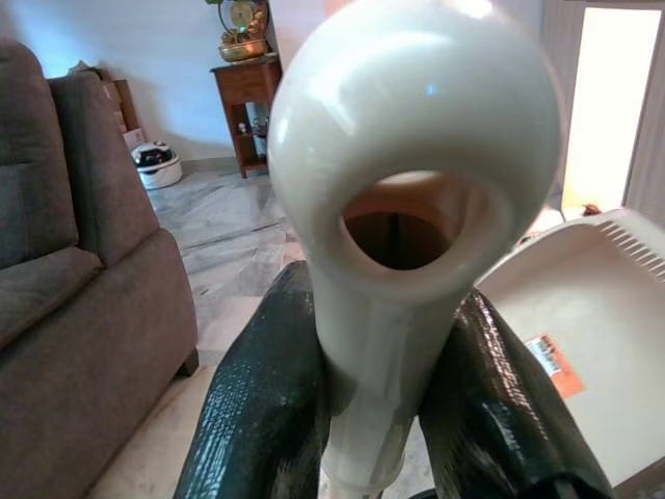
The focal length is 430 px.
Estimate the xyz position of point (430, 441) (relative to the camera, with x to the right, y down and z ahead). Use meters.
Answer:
(0.016, 0.034, 0.074)

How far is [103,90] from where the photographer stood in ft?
2.880

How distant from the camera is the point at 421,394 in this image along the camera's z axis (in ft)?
0.241

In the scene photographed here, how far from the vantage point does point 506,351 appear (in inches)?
2.50

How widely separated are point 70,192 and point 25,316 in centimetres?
24.6

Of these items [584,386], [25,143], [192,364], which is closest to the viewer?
[584,386]

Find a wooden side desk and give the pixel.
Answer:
(244, 103)

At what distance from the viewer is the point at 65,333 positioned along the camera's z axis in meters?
0.784

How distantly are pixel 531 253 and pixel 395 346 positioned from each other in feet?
1.359

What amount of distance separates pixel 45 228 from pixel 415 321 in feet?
3.056

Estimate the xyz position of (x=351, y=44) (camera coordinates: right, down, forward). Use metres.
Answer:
(0.002, -0.028, 0.057)

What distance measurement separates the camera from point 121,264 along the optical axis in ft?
2.927

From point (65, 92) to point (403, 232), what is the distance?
0.979 meters

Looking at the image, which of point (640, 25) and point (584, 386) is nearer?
point (584, 386)

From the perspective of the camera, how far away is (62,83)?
0.829 m

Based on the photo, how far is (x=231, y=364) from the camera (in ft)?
0.206

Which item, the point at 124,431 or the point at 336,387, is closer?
the point at 336,387

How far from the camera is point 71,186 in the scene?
0.837 metres
